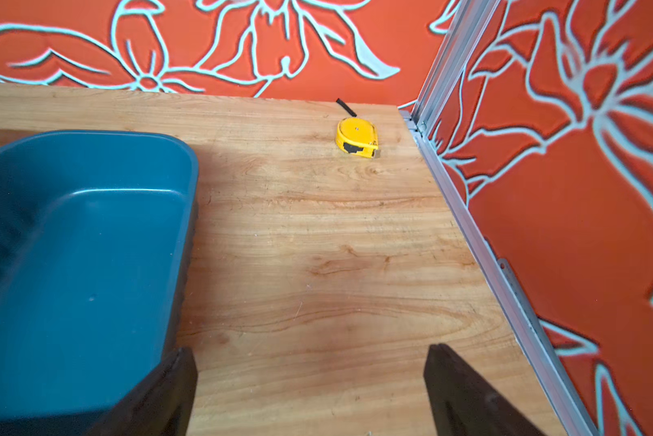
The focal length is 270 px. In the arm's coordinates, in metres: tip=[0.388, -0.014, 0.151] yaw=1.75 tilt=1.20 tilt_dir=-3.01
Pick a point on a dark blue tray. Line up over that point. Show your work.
Dark blue tray: at (60, 232)
Going straight down, the gripper lands at: (287, 415)
Gap right in the picture ≈ -0.217 m
Gap up in the picture ≈ 0.122 m
Picture right, in the arm's axes = (cos(yaw), sin(yaw)) = (cos(1.75), sin(1.75)) = (-0.178, 0.984)
Picture up, in the arm's axes = (-sin(yaw), cos(yaw)) = (-0.984, -0.178)
Move = gap right × picture right + gap up × picture up = -0.217 × (-0.178, 0.984) + 0.122 × (-0.984, -0.178) = (-0.081, -0.235) m
New position = tip + move = (0.388, -0.014) + (-0.081, -0.235) = (0.307, -0.249) m
Length of the move = √((-0.081)² + (-0.235)²) = 0.249 m
Lined up to begin with (within 0.02 m)? 0.249 ≥ 0.02, so no
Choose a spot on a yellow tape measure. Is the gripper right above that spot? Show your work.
Yellow tape measure: at (357, 135)
Going straight down, the gripper lands at: (287, 415)
Gap right in the picture ≈ 0.077 m
Gap up in the picture ≈ 0.294 m
Picture right, in the arm's axes = (cos(yaw), sin(yaw)) = (cos(1.75), sin(1.75)) = (-0.178, 0.984)
Picture up, in the arm's axes = (-sin(yaw), cos(yaw)) = (-0.984, -0.178)
Move = gap right × picture right + gap up × picture up = 0.077 × (-0.178, 0.984) + 0.294 × (-0.984, -0.178) = (-0.303, 0.023) m
New position = tip + move = (0.388, -0.014) + (-0.303, 0.023) = (0.085, 0.009) m
Length of the move = √((-0.303)² + 0.023²) = 0.304 m
Lined up (within 0.02 m)? 0.304 ≥ 0.02, so no
